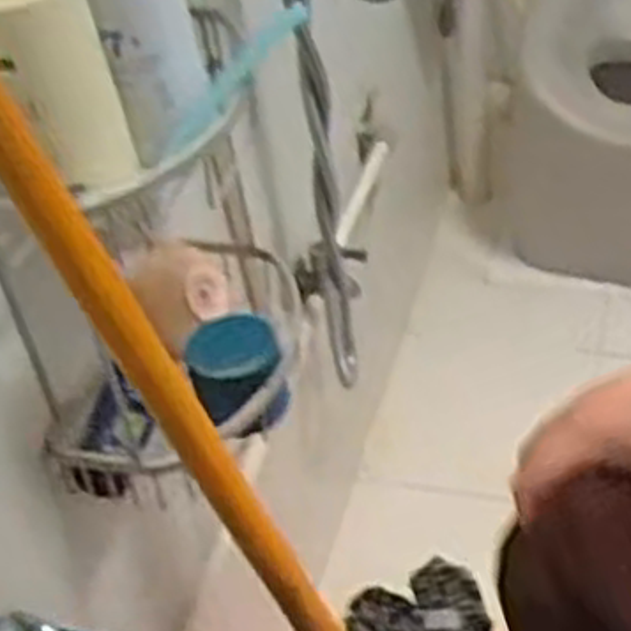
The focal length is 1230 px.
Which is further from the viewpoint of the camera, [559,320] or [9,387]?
[559,320]

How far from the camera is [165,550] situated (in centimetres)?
113.6

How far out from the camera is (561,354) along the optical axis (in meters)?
1.700

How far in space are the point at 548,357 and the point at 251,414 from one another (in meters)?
0.908

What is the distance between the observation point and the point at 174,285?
3.234 feet

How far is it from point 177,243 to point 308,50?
0.677 ft

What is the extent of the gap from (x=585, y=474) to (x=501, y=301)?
123.7cm

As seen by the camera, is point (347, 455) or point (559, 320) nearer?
point (347, 455)

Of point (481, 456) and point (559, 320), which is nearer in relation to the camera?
point (481, 456)

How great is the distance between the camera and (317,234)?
4.215ft

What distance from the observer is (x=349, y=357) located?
131.9 centimetres

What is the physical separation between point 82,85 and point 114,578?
1.764ft

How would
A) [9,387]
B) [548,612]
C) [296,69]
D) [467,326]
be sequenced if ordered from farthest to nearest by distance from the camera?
[467,326] → [296,69] → [9,387] → [548,612]

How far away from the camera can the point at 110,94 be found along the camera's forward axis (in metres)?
0.759

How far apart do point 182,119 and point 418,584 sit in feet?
1.730

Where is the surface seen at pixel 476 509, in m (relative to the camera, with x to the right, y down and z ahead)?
(0.207, 0.250, 1.570)

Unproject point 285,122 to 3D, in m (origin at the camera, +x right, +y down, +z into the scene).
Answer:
(-0.027, -0.173, 1.117)

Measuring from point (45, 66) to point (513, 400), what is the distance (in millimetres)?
1039

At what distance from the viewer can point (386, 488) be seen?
5.081ft

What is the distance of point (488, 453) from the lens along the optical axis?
157.4 cm

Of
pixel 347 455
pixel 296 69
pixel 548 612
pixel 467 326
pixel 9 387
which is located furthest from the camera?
pixel 467 326

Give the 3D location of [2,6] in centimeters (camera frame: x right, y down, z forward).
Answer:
(-17.3, -17.1, 69.8)

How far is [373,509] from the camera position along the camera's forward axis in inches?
61.15
